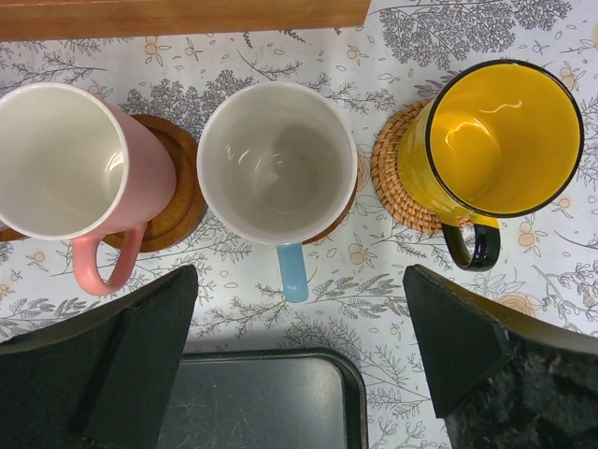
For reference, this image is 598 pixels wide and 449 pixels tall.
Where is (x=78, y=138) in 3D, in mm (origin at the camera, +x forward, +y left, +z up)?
(233, 143, 58)

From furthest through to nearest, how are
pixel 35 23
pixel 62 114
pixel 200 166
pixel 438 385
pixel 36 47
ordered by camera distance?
pixel 36 47
pixel 35 23
pixel 62 114
pixel 200 166
pixel 438 385

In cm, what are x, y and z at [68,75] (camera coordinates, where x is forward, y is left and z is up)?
(29.6, 19.1, 12.5)

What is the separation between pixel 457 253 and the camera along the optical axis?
24.6 cm

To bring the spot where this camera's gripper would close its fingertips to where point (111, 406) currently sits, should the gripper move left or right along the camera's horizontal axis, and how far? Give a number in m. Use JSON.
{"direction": "left", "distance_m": 0.044}

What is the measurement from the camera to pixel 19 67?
0.296 metres

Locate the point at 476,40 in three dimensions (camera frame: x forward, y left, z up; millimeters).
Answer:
(290, -139, 151)

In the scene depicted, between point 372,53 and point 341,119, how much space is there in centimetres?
14.2

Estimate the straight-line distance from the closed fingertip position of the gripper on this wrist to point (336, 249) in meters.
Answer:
0.152

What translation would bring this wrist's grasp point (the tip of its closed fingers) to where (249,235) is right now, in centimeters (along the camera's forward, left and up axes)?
(3.8, 2.6, 1.5)

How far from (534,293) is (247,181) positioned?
0.818ft

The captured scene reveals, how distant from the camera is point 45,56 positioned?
295 millimetres

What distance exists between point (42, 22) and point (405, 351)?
37.8 cm

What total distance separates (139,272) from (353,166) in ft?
0.687

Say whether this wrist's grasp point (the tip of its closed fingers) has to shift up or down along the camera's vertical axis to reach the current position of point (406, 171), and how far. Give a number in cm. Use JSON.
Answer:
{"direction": "up", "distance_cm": 5.9}

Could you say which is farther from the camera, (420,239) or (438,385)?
(420,239)

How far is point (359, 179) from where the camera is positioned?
295 millimetres

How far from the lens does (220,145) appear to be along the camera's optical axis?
0.202 metres

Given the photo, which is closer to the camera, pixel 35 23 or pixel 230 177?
pixel 230 177

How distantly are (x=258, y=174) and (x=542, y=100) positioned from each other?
193mm

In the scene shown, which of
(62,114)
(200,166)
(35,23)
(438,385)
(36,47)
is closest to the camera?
(438,385)

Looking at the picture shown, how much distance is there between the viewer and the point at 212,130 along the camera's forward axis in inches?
7.40

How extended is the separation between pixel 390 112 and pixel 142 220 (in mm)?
205

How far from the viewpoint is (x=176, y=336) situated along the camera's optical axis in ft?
0.410

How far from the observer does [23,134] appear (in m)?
0.199

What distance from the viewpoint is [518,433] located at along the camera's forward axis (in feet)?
0.241

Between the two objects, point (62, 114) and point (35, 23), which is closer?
point (62, 114)
